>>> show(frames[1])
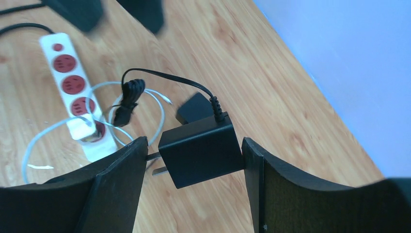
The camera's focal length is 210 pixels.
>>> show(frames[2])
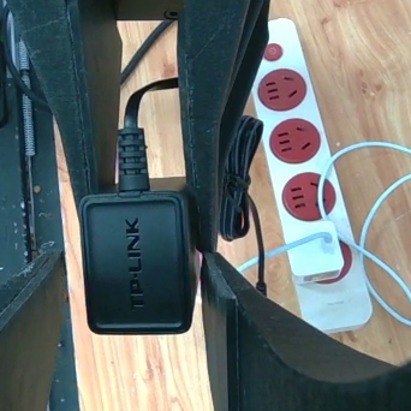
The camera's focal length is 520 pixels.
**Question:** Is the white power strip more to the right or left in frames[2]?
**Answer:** right

